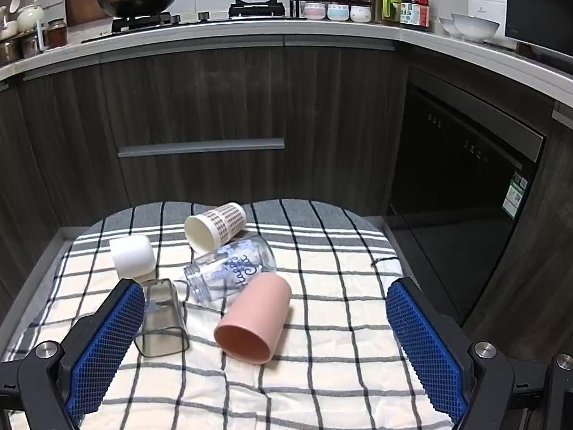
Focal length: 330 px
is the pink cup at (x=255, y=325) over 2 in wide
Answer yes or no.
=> yes
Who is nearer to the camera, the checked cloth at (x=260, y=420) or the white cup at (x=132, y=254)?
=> the checked cloth
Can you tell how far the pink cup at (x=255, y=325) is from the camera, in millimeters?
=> 338 mm
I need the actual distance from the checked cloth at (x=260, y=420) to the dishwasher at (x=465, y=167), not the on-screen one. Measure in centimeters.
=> 69.4 cm
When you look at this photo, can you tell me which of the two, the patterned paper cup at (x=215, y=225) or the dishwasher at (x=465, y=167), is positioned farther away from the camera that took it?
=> the dishwasher
